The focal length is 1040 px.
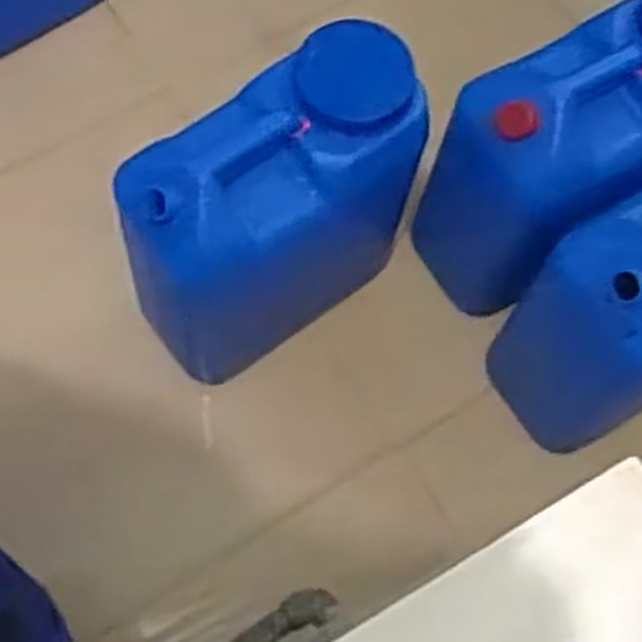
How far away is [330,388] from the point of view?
1.619 metres

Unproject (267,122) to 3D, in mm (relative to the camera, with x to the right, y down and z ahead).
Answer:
(-52, -195, 1003)

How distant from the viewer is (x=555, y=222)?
1106 mm

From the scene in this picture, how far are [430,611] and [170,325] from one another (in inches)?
32.74

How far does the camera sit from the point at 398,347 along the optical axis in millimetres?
1609

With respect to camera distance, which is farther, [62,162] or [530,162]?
[62,162]

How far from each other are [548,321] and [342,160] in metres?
0.262

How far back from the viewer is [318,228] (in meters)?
1.075

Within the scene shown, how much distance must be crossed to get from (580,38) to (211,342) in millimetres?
542

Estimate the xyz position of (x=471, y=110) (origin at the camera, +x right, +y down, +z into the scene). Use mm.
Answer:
(157, -220, 1074)

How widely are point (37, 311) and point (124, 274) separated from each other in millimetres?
121

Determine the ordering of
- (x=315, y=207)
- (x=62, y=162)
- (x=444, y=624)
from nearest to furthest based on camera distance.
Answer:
(x=444, y=624)
(x=315, y=207)
(x=62, y=162)

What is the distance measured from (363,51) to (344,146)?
97 mm

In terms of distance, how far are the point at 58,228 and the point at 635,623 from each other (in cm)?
110.9

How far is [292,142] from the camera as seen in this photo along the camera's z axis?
1.007m

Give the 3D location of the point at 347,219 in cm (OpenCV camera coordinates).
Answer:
(2.8, -10.9, 110.0)

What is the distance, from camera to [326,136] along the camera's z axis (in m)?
1.017

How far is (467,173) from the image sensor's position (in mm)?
1099

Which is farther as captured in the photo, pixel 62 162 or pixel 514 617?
pixel 62 162

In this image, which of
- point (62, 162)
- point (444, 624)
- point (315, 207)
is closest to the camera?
point (444, 624)

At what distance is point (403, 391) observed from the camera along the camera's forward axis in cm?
161.1

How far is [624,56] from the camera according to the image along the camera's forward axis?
3.528 ft
